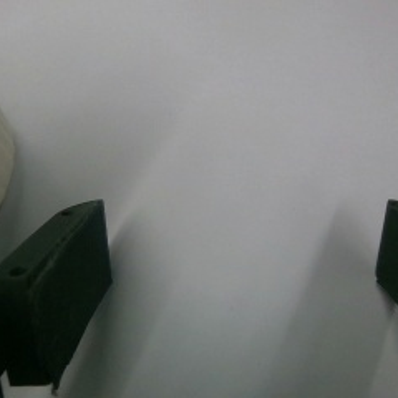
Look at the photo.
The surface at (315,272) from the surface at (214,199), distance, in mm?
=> 38 millimetres.
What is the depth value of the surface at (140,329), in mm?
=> 96 millimetres.
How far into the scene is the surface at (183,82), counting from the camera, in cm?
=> 14.2 centimetres.
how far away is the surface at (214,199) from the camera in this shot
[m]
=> 0.115 metres.
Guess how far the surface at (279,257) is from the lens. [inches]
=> 4.1 inches.
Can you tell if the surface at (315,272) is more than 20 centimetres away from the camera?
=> Nope.
